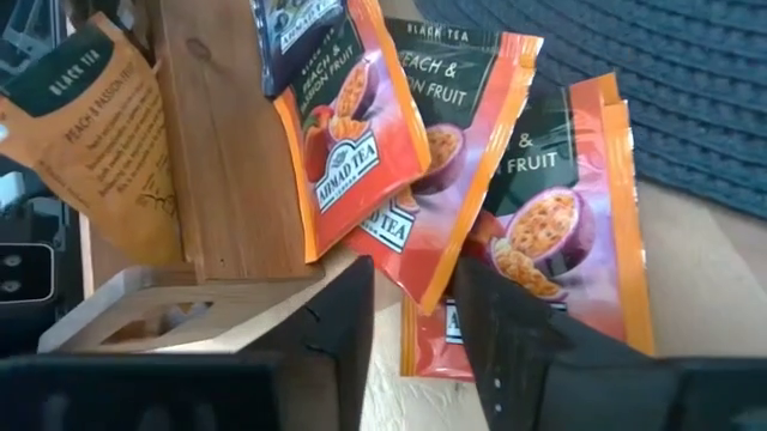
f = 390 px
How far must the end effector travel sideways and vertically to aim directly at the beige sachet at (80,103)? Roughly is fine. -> left by 9 centimeters; up by 5 centimeters
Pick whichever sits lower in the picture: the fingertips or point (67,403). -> point (67,403)
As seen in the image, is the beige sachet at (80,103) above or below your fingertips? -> above
